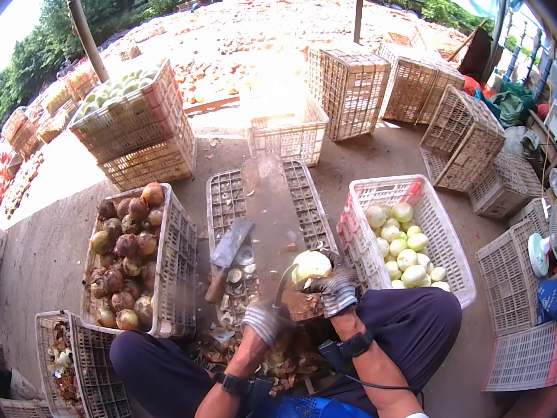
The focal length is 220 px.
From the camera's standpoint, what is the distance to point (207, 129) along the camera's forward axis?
1.325 meters

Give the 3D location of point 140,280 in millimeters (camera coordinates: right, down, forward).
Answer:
(-487, 249, 649)

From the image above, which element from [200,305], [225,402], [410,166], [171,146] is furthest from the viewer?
[410,166]

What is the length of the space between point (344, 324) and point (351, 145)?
1.108 m

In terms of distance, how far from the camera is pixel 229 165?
1.164m

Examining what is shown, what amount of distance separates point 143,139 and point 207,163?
15.74 inches

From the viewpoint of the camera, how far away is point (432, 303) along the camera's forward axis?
303 millimetres

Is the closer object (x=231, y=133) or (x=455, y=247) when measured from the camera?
(x=455, y=247)

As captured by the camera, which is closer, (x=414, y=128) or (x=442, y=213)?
(x=442, y=213)

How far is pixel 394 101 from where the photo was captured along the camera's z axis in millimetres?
1205

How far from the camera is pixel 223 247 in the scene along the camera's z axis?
0.598 metres

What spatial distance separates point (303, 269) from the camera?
15.69 inches

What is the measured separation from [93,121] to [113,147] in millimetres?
187

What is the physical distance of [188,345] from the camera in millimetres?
641

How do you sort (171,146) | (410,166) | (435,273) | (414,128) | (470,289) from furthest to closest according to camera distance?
(414,128), (410,166), (171,146), (435,273), (470,289)

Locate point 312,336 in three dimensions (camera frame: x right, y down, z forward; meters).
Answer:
(0.118, 0.424, 0.653)

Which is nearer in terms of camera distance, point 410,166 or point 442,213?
point 442,213

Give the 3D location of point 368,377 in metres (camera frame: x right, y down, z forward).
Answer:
(0.162, 0.293, 0.285)

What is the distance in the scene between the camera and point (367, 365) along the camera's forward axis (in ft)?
0.982

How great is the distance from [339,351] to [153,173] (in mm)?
1141

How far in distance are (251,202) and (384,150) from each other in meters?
0.938

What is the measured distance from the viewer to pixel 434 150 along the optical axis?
1182 millimetres

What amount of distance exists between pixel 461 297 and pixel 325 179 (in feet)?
2.702
